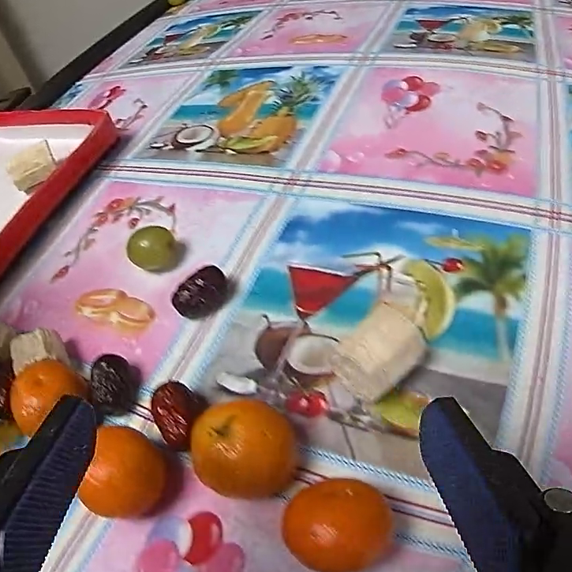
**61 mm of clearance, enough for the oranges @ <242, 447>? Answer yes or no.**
yes

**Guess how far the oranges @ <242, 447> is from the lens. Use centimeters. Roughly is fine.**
It's about 15 cm away.

